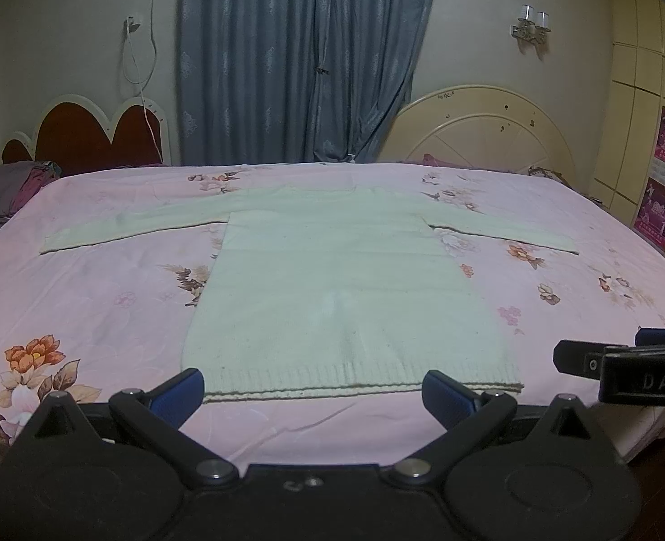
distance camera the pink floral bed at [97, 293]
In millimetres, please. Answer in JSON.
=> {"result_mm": 369}
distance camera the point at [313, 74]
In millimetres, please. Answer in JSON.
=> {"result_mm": 1622}
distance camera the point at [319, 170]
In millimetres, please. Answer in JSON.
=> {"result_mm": 838}
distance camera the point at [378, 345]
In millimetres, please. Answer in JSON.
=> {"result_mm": 343}
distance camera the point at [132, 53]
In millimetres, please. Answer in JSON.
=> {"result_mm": 1381}
